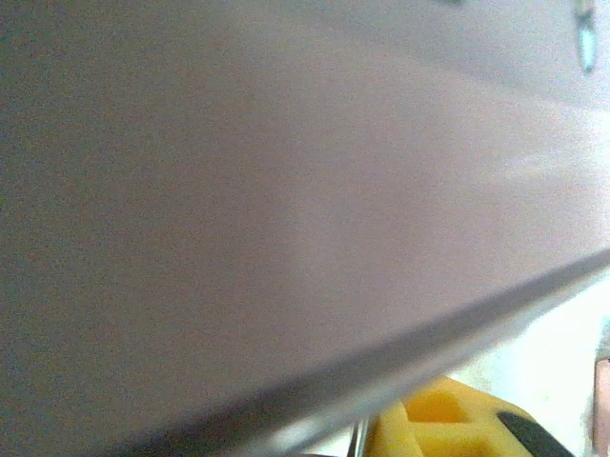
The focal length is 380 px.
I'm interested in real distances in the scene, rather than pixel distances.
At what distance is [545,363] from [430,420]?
22.8 cm

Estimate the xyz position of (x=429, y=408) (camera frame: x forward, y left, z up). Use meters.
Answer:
(0.064, -0.023, -0.031)

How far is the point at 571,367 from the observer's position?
0.867 feet

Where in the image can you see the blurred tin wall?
[286,190]

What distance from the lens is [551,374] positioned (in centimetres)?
24.2

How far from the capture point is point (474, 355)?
183mm

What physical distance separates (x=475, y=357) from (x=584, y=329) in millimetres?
164

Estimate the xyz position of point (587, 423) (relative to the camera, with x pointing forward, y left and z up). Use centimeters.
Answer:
(28.3, -22.0, -14.6)

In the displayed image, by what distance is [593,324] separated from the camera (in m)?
0.29

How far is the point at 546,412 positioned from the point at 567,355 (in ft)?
0.16

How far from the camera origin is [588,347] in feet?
0.94

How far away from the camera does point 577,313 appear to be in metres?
0.27

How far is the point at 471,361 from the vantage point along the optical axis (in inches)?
7.15

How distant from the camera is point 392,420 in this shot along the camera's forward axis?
0.202ft

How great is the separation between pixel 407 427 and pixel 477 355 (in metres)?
0.15
